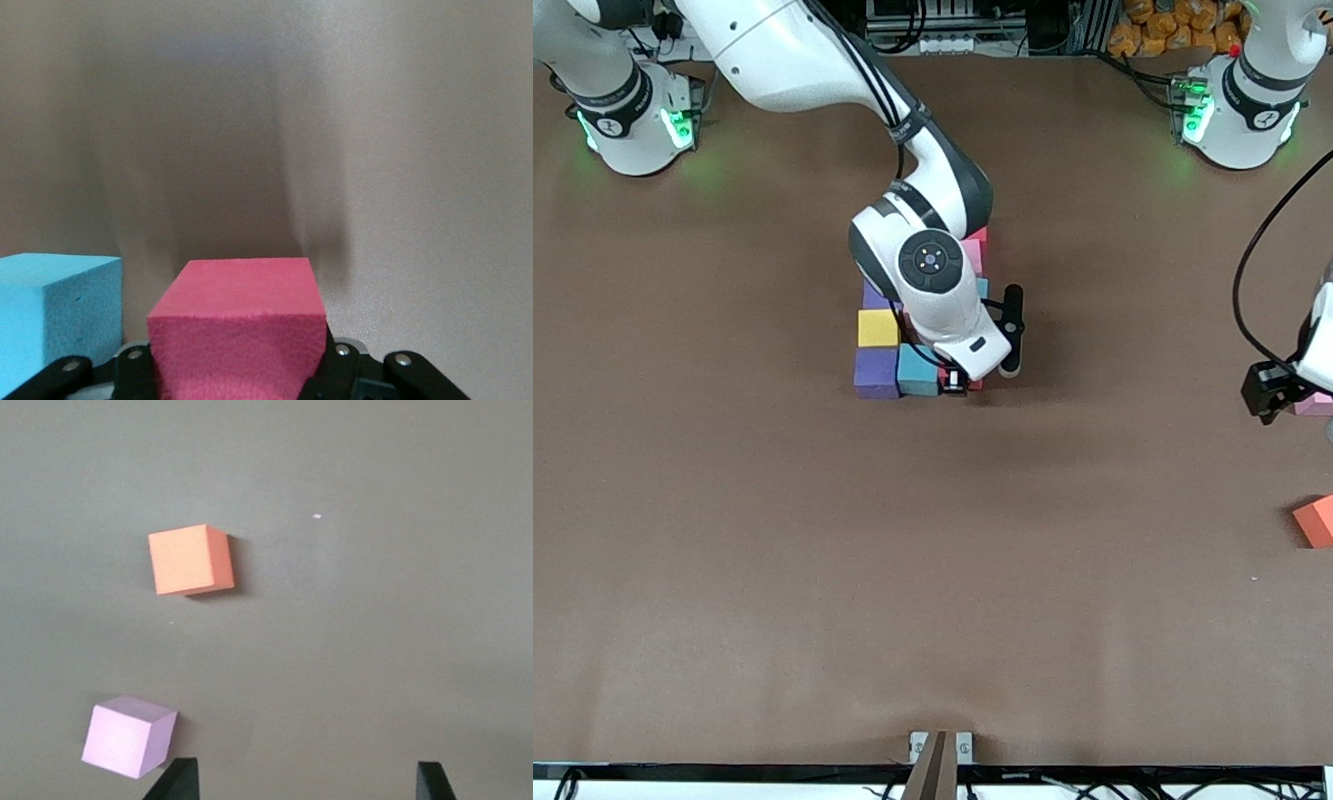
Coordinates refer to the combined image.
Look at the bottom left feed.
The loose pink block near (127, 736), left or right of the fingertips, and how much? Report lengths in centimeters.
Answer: That's 20.2 cm left.
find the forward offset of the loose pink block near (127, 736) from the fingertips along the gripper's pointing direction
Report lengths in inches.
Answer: 12.7 in along the approach axis.
